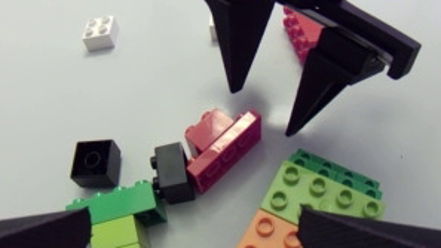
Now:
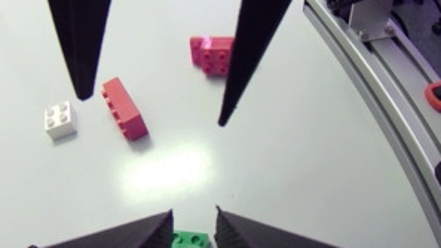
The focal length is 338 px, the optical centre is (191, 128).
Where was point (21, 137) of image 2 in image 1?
[170, 28]
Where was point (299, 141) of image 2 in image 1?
out of view
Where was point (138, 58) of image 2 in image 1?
out of view
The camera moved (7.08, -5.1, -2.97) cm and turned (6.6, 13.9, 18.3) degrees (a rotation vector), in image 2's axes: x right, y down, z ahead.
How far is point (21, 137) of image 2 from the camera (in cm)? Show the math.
Match in image 1: (170, 28)
Lens distortion: too large to triangulate
Depth by eye ≈ 36.0 cm
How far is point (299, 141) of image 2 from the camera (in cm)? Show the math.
Match in image 1: out of view, so can't triangulate
Depth by eye ≈ 30.4 cm
